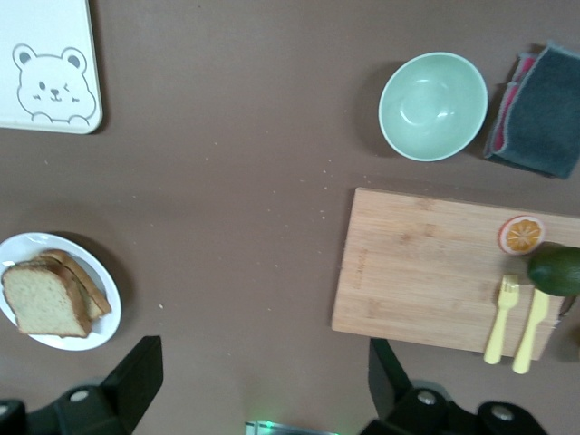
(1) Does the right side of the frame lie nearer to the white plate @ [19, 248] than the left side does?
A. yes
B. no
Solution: B
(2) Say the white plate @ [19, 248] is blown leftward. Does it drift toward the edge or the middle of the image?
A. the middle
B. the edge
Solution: B
